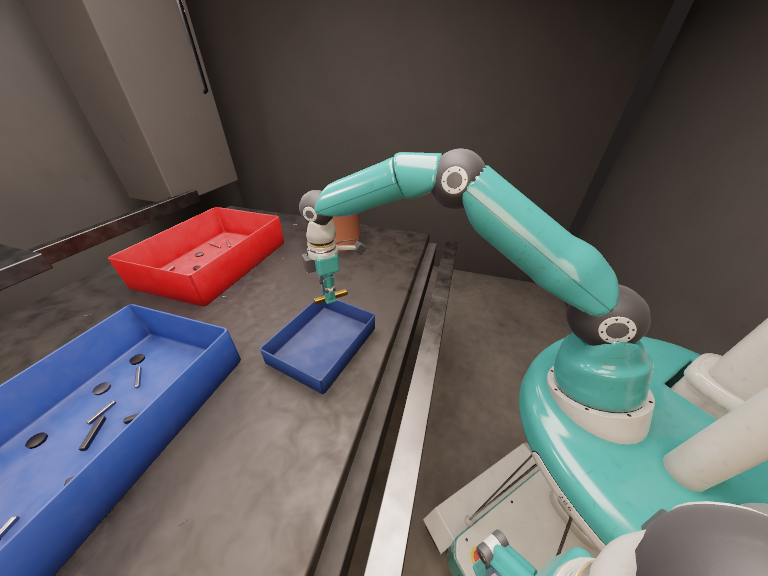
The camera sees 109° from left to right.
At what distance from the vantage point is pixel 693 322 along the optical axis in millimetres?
1030

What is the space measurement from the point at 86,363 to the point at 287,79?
2129 millimetres

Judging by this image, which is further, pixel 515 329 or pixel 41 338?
pixel 515 329

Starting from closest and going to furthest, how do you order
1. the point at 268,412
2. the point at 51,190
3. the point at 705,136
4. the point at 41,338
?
the point at 268,412
the point at 41,338
the point at 705,136
the point at 51,190

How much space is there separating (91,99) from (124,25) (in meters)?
0.379

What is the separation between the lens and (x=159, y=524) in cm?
47.1

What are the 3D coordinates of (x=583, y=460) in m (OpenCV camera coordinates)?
(0.318, 0.275, 0.437)

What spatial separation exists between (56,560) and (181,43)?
2046 mm

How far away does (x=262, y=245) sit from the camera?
1.127 meters

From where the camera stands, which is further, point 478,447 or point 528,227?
point 478,447

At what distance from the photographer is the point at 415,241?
131.1 centimetres

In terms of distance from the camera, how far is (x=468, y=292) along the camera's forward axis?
7.297 ft

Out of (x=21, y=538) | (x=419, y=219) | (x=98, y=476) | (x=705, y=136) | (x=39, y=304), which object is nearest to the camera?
(x=21, y=538)

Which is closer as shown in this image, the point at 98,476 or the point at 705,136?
the point at 98,476

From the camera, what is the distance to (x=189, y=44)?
4.816 feet

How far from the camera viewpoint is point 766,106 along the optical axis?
91.6 centimetres

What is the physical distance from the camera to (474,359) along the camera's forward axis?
169.0cm

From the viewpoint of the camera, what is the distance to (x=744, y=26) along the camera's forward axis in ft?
3.455

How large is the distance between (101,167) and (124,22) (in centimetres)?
82.1

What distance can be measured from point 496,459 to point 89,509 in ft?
4.392

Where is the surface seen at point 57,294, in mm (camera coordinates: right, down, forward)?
(-1134, 23, 953)

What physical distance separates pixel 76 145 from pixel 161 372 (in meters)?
1.695

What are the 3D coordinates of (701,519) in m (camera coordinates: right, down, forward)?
(0.115, 0.084, 0.100)
